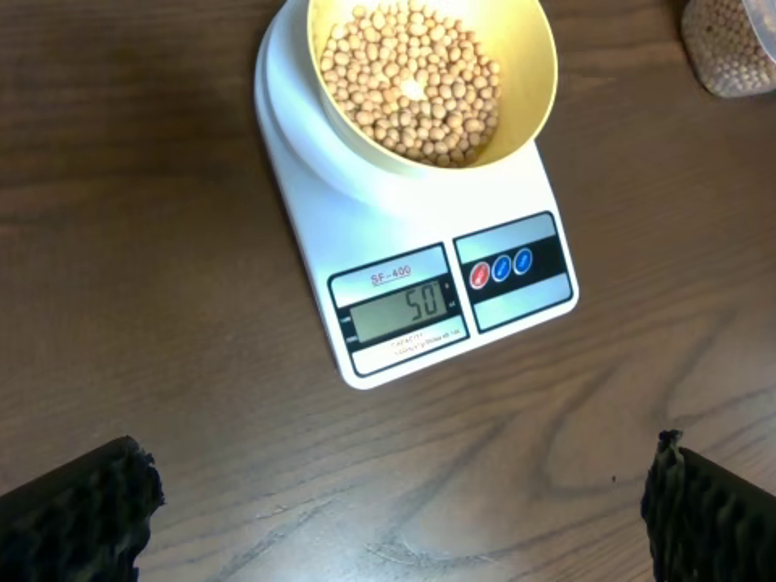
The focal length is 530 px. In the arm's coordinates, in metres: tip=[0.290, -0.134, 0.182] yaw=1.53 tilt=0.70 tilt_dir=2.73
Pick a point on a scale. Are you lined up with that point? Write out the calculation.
Scale: pixel (438, 264)
Spot straight below the gripper: (295, 419)
Gap right in the image ~ 0.070 m
Gap up in the image ~ 0.083 m
Image right, in the arm's axes = (cos(yaw), sin(yaw)) = (cos(1.53), sin(1.53)) = (0.041, 0.999)
Image up, in the arm's axes = (-sin(yaw), cos(yaw)) = (-0.999, 0.041)
Move = gap right * image right + gap up * image up = 0.070 * (0.041, 0.999) + 0.083 * (-0.999, 0.041) = (-0.080, 0.073) m
New position = tip + move = (0.290, -0.134) + (-0.080, 0.073) = (0.210, -0.061) m
Distance to move = sqrt((-0.080)**2 + 0.073**2) = 0.108 m
Lined up (within 0.02 m)? 0.108 >= 0.02, so no
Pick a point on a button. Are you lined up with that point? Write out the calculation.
Button: pixel (524, 257)
Spot straight below the gripper: (295, 419)
Gap right in the image ~ 0.123 m
Gap up in the image ~ 0.092 m
Image right, in the arm's axes = (cos(yaw), sin(yaw)) = (cos(1.53), sin(1.53)) = (0.041, 0.999)
Image up, in the arm's axes = (-sin(yaw), cos(yaw)) = (-0.999, 0.041)
Move = gap right * image right + gap up * image up = 0.123 * (0.041, 0.999) + 0.092 * (-0.999, 0.041) = (-0.087, 0.127) m
New position = tip + move = (0.290, -0.134) + (-0.087, 0.127) = (0.203, -0.007) m
Distance to move = sqrt((-0.087)**2 + 0.127**2) = 0.154 m
Lined up (within 0.02 m)? 0.154 >= 0.02, so no
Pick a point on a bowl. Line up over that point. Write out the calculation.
Bowl: pixel (510, 26)
Spot straight below the gripper: (295, 419)
Gap right in the image ~ 0.091 m
Gap up in the image ~ 0.199 m
Image right, in the arm's axes = (cos(yaw), sin(yaw)) = (cos(1.53), sin(1.53)) = (0.041, 0.999)
Image up, in the arm's axes = (-sin(yaw), cos(yaw)) = (-0.999, 0.041)
Move = gap right * image right + gap up * image up = 0.091 * (0.041, 0.999) + 0.199 * (-0.999, 0.041) = (-0.195, 0.099) m
New position = tip + move = (0.290, -0.134) + (-0.195, 0.099) = (0.095, -0.035) m
Distance to move = sqrt((-0.195)**2 + 0.099**2) = 0.219 m
Lined up before moving (within 0.02 m)? 0.219 >= 0.02, so no
